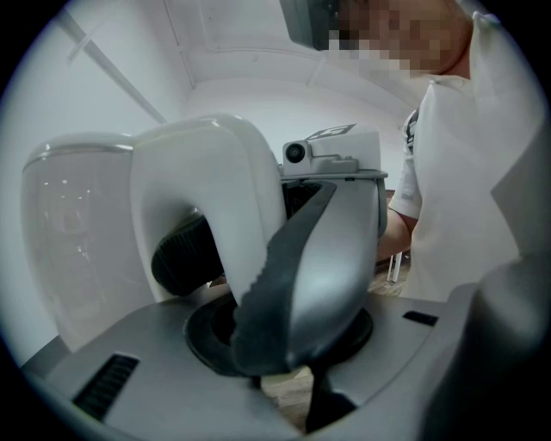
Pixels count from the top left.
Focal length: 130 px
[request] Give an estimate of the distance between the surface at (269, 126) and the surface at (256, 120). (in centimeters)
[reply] Somewhere around 18.3 centimeters.
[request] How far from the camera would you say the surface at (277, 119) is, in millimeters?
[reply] 1380 millimeters or so.
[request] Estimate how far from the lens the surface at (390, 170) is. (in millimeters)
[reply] Roughly 1631 millimeters.
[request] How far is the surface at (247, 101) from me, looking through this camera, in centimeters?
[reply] 129.9 centimeters or so.
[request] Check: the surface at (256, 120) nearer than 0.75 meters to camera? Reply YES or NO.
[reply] NO
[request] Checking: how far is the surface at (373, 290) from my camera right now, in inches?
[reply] It's roughly 55.8 inches from the lens.
